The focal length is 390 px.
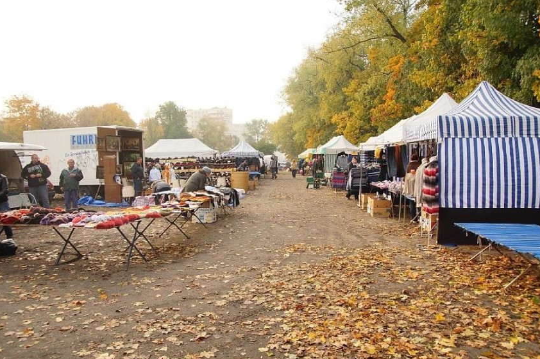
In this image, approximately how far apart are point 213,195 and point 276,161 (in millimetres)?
28996

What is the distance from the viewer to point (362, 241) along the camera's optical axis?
8410 millimetres

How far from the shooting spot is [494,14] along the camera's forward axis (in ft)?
31.8

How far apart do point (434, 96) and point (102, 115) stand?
49301 mm

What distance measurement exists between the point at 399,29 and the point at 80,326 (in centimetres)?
2004

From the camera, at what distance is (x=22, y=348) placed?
3776 mm

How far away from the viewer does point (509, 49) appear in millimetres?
10777

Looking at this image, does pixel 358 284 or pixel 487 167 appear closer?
pixel 358 284

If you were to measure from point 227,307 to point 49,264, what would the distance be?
3.84 m

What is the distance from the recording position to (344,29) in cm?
2422

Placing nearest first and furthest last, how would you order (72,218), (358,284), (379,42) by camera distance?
(358,284) < (72,218) < (379,42)

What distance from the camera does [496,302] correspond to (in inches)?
183

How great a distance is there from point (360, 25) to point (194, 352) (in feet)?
69.1

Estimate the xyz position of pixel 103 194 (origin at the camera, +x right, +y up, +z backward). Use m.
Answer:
(-6.91, -0.61, -16.24)

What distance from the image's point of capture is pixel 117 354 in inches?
143

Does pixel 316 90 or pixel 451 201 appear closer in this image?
pixel 451 201

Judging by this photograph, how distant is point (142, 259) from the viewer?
7.04 meters

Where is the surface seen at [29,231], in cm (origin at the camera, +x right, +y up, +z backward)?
(-613, -133, -1000)

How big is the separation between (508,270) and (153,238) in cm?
685

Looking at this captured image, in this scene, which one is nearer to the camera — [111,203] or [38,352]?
[38,352]

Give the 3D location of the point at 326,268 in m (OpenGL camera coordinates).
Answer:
(0.90, -1.42, -6.29)

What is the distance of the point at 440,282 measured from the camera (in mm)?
5416

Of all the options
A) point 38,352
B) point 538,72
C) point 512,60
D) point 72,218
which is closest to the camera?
point 38,352
